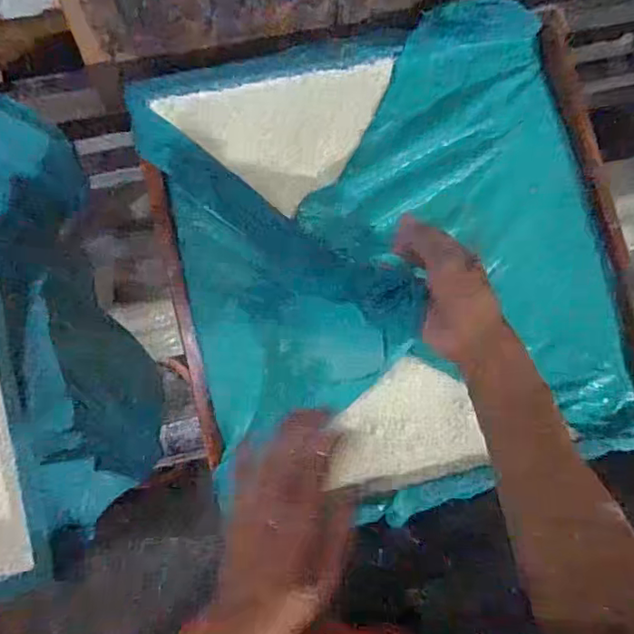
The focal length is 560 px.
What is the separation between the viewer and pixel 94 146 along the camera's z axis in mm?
719

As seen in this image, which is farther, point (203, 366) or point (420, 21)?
point (420, 21)

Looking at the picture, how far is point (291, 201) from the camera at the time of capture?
0.623 m

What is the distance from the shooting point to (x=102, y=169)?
717 millimetres

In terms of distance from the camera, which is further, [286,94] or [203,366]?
[286,94]

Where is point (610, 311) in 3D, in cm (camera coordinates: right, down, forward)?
(33.8, -0.5, 63.9)

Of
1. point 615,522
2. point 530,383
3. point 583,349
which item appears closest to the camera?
point 615,522

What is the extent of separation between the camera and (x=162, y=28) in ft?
1.985

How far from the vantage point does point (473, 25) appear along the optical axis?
65.1 centimetres

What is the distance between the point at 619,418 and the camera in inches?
24.18

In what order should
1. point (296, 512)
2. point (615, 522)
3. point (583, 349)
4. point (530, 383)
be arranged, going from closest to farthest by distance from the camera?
point (615, 522) < point (530, 383) < point (296, 512) < point (583, 349)

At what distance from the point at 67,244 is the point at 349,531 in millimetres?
469

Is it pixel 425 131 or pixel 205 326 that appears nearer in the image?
pixel 205 326

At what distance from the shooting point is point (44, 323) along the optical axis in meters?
0.623

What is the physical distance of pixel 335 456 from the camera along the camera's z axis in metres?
0.593

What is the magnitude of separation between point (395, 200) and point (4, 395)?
1.502 feet

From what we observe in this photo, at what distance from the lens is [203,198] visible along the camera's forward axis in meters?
0.604

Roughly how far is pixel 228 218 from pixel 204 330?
0.412 ft

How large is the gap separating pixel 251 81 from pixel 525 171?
33.4 cm

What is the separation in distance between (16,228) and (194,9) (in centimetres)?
30.4

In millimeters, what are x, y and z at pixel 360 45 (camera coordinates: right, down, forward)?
(51, -314, 655)

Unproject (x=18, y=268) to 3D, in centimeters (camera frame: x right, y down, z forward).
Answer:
(-32.5, -5.2, 60.7)

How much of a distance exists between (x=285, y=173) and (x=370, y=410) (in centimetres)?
28.0
